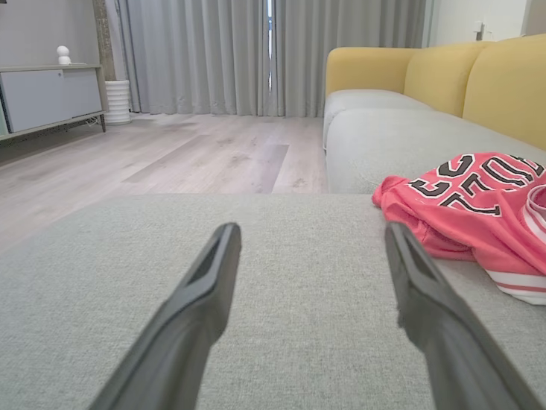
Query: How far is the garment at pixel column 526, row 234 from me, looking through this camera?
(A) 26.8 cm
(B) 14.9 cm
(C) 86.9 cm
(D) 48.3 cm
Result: A
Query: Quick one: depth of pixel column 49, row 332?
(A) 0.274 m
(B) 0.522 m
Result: A
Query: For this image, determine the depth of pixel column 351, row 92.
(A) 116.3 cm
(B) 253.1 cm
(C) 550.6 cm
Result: B
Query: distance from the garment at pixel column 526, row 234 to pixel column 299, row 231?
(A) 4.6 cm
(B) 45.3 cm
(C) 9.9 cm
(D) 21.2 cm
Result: D
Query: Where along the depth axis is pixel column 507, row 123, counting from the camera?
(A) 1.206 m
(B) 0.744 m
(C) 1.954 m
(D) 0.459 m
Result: A
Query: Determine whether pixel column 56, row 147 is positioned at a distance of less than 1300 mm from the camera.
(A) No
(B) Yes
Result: A
